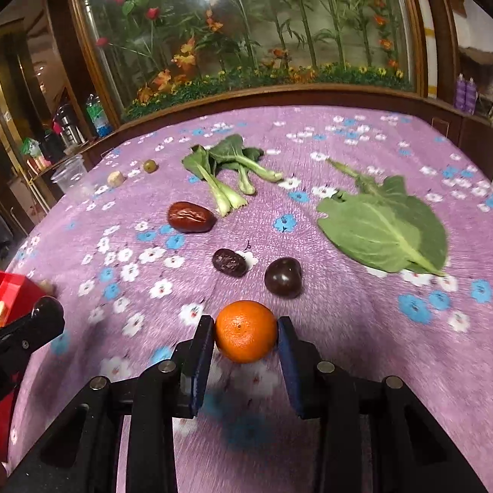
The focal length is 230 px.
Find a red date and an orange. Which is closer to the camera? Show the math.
Red date: at (190, 216), depth ~ 20.9 cm
Orange: at (245, 330), depth ~ 10.6 cm
Comparison: 10.6 < 20.9
Answer: orange
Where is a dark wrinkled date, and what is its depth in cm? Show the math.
Pixel: (230, 262)
Edge pixels: (213, 254), (247, 272)
Size in the image = sqrt((247 - 213)**2 + (272 - 254)**2) = 38 px
Physical size ~ 2.9 cm
Depth = focal length * physical size / size in the image = 230 * 2.9 / 38 = 17.6 cm
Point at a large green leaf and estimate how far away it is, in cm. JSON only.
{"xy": [387, 224], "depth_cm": 16.2}
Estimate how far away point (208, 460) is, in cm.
9.4
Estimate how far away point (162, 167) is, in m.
0.36
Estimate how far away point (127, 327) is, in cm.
16.4
